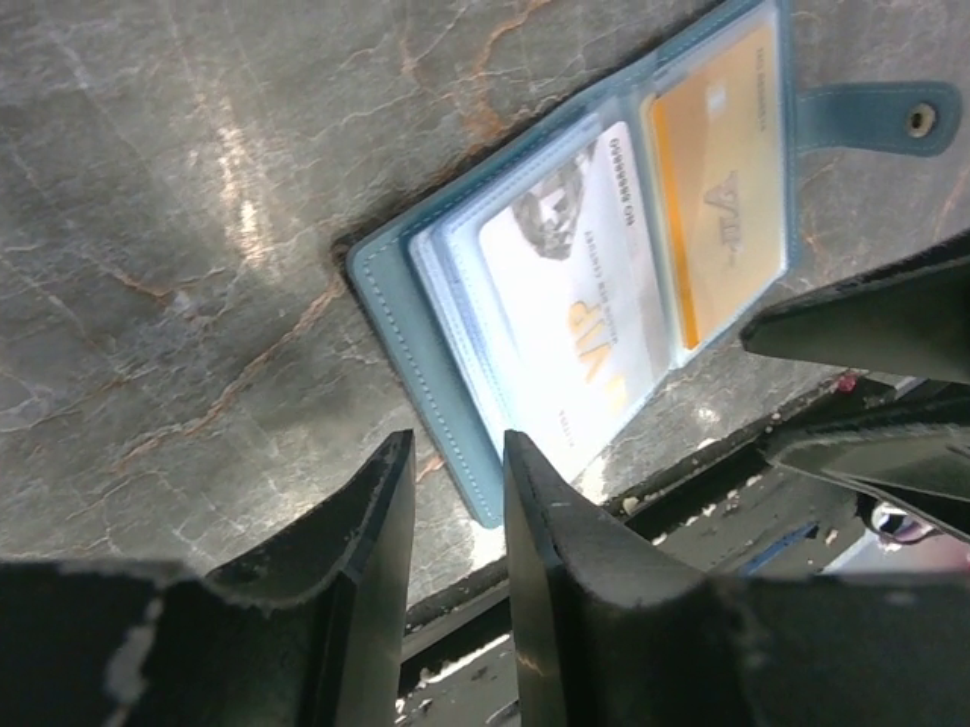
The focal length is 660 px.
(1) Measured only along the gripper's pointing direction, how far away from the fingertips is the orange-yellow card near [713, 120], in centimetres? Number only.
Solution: 9
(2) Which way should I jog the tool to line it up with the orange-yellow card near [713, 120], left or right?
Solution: right
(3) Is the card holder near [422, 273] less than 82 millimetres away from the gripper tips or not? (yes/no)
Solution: yes
